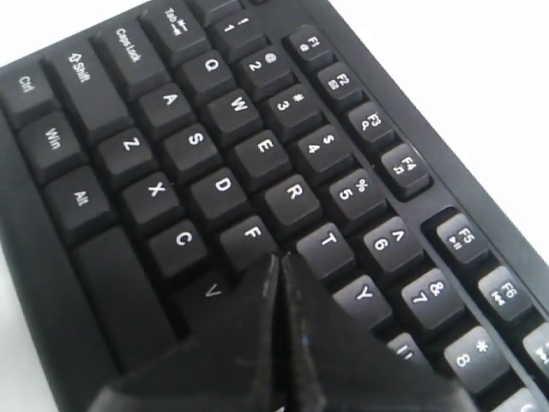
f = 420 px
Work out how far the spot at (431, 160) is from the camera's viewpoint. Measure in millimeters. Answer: about 142 mm
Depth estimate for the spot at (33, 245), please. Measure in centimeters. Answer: about 13.4 cm
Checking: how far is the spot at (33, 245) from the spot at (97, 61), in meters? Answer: about 0.067 m
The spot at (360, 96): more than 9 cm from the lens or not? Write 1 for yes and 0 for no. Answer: 1
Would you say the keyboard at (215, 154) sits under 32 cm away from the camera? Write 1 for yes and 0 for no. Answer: 1
